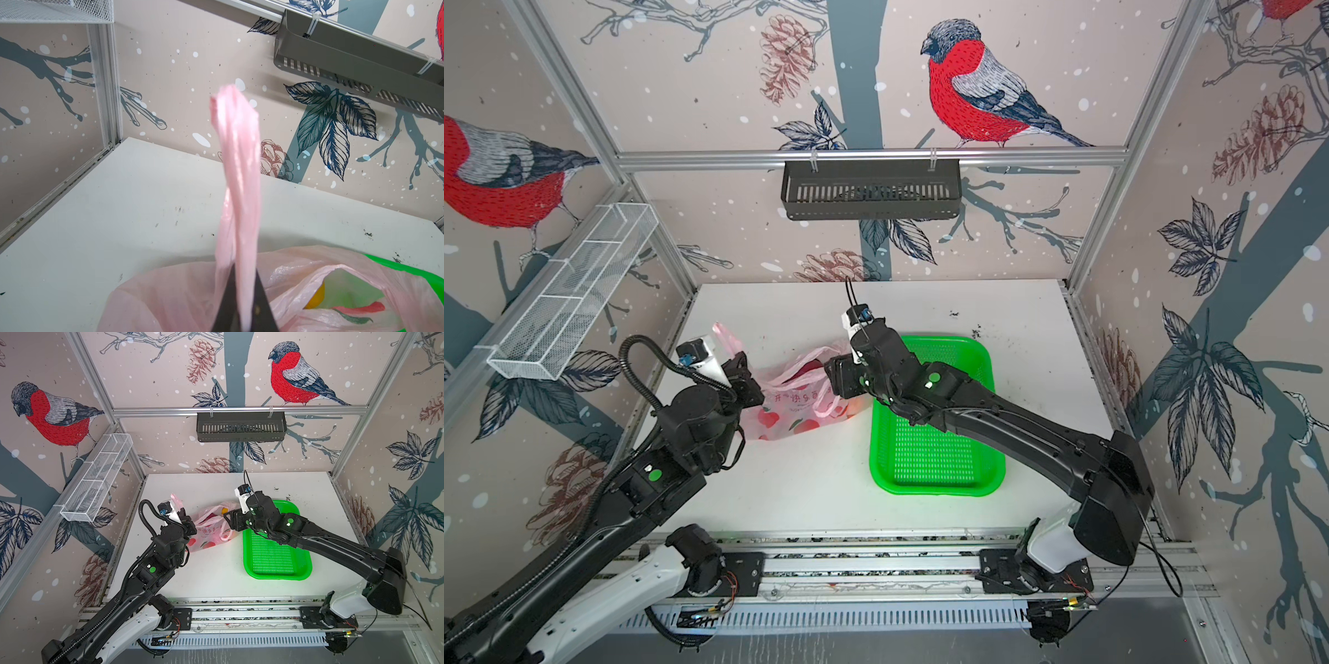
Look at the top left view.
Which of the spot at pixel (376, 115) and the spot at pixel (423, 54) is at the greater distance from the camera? the spot at pixel (376, 115)
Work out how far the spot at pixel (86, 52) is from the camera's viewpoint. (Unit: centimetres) approx. 49.4 cm
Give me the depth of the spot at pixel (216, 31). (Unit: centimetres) approx. 47.5 cm
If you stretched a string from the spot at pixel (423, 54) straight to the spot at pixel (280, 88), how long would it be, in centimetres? approx. 32.5 cm
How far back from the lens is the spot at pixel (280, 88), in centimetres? approx. 52.6 cm
